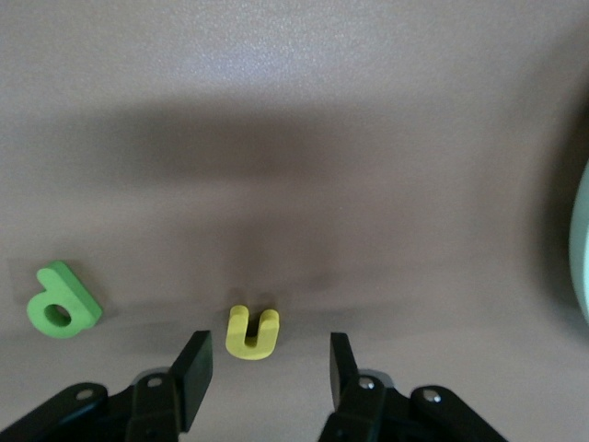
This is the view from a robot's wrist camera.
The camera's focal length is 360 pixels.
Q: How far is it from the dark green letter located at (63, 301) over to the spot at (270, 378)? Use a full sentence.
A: The straight-line distance between the dark green letter located at (63, 301) and the spot at (270, 378) is 10.2 cm.
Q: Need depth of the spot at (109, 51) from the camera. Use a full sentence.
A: Relative to the camera, the spot at (109, 51) sits at a depth of 12.6 cm.
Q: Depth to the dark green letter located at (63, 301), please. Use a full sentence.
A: The depth of the dark green letter located at (63, 301) is 14.9 cm.
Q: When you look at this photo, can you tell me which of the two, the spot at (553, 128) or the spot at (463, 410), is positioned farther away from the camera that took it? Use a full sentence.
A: From the camera's viewpoint, the farther of the spot at (553, 128) and the spot at (463, 410) is the spot at (553, 128).
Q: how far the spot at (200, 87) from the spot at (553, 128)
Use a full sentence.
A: As the crow flies, the spot at (200, 87) to the spot at (553, 128) is 14.4 cm.
